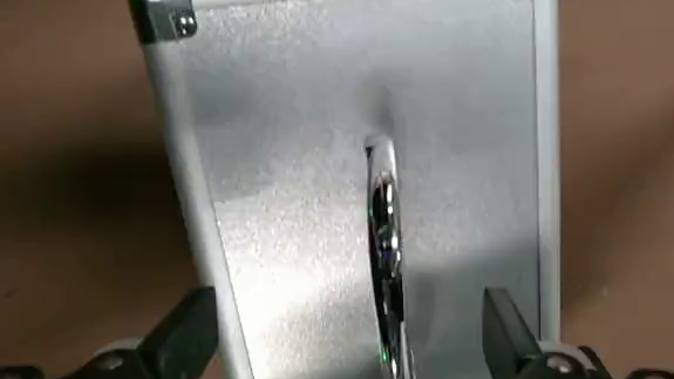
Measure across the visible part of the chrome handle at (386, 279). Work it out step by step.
Actual size ≈ 1.1 cm
Edge pixels: (371, 281), (403, 278)
Apparent size = √((403 − 371)² + (281 − 278)²) = 32 px
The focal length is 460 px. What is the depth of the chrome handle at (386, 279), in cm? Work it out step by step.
Distance = focal length × actual size ÷ apparent size = 460 × 1.1 ÷ 32 = 15.8 cm
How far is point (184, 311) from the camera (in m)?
0.121
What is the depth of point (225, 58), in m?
0.158
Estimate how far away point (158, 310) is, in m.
0.345
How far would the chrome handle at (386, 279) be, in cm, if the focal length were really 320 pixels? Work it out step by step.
Distance = focal length × actual size ÷ apparent size = 320 × 1.1 ÷ 32 = 11.0 cm
